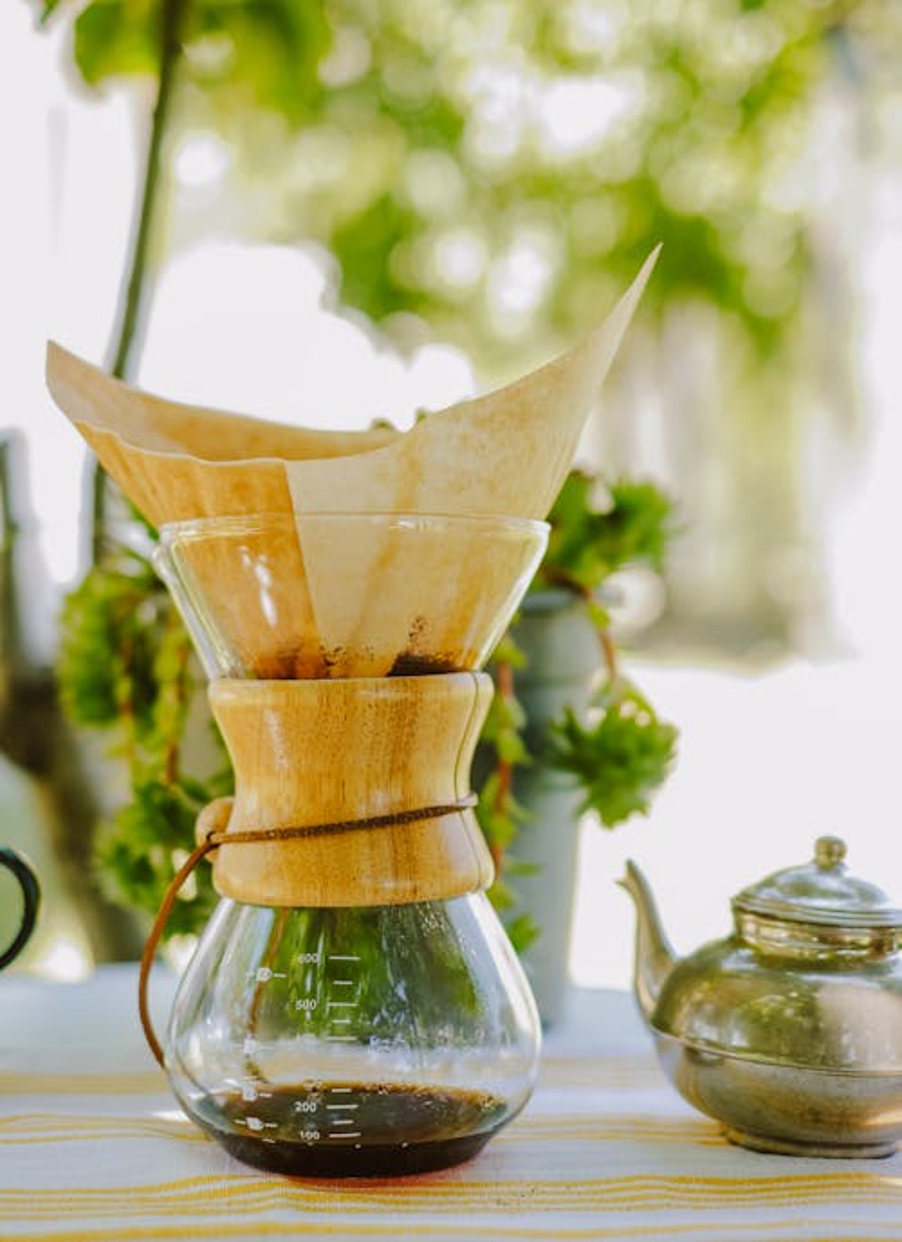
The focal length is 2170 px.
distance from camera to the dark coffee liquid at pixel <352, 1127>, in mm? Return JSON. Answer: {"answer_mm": 689}
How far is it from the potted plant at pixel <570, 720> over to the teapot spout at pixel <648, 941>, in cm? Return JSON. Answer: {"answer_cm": 14.0}
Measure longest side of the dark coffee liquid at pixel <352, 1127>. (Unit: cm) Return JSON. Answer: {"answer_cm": 9.9}
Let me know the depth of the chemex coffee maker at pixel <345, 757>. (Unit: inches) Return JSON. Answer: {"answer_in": 27.2}
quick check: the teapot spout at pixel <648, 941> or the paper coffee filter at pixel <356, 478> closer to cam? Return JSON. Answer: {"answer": "paper coffee filter"}
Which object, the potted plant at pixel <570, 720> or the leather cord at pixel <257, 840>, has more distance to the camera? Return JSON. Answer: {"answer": "potted plant"}
